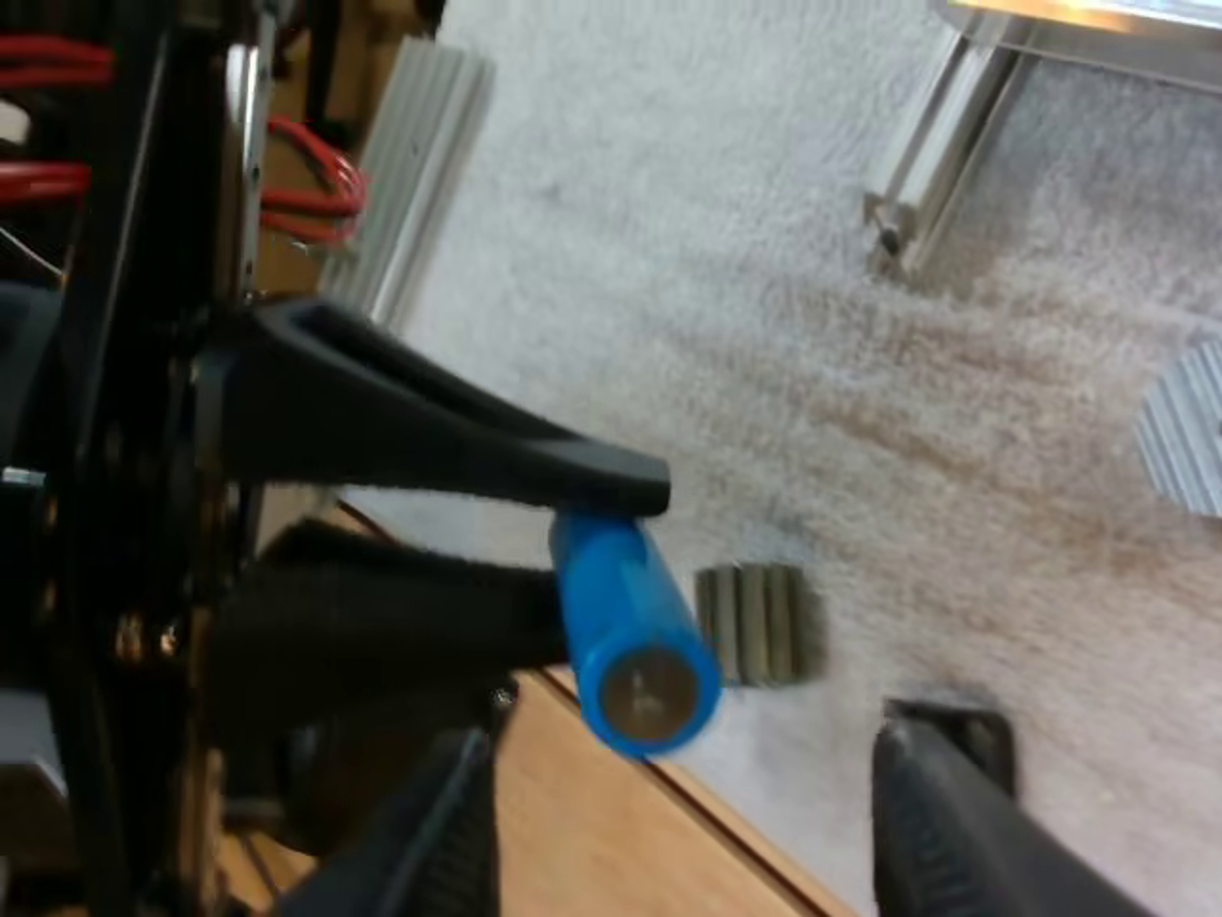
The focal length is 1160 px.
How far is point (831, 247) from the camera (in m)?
0.454
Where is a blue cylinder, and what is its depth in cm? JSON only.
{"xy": [642, 660], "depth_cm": 15.1}
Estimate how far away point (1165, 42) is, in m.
0.326
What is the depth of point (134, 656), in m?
0.172
